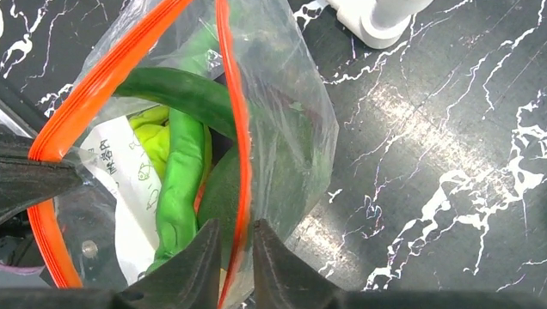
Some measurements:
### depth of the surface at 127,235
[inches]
I'd estimate 7.3 in.

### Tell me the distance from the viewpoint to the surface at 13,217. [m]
0.294 m, roughly.

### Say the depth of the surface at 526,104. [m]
I'd say 0.312 m.

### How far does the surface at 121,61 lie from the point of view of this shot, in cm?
Maybe 11.5 cm.

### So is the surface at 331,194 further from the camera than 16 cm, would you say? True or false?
True

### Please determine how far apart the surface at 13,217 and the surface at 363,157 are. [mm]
I'd say 305 mm.

